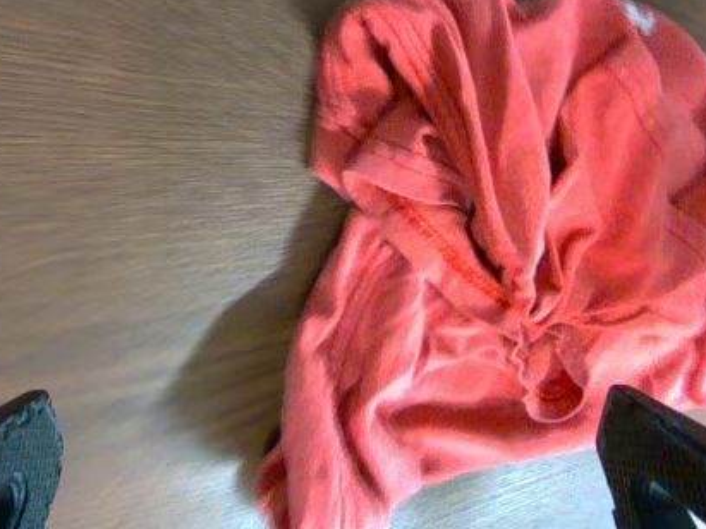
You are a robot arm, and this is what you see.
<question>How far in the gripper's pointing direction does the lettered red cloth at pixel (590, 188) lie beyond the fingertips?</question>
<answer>13.5 cm</answer>
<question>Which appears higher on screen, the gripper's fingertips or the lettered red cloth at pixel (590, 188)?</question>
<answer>the lettered red cloth at pixel (590, 188)</answer>
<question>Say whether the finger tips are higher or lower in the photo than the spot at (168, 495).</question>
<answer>higher</answer>
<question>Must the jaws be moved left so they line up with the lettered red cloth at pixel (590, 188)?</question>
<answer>no</answer>
